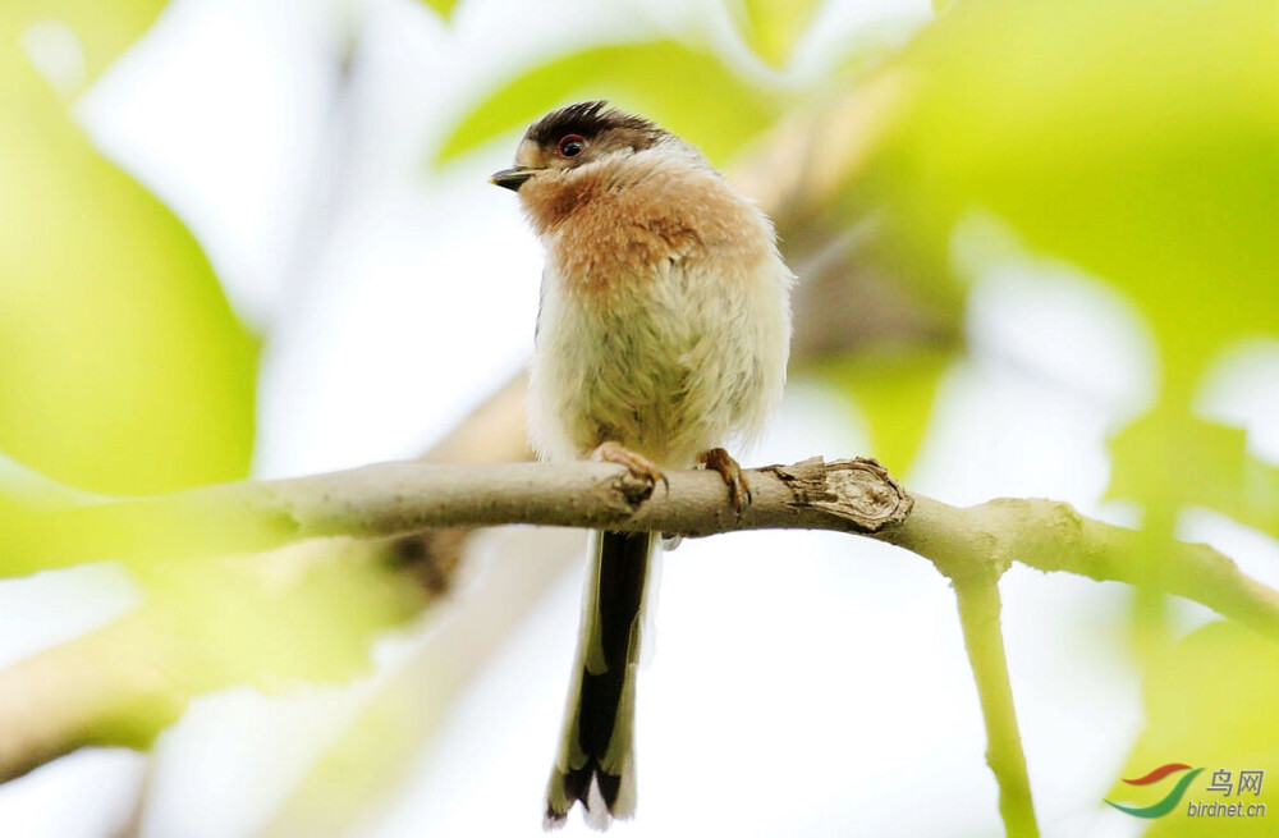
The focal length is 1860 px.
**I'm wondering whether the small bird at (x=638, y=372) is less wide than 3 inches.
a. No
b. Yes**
b

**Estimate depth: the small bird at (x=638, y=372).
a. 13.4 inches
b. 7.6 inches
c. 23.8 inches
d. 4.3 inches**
a

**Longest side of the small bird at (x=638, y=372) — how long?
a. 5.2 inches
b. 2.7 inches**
a

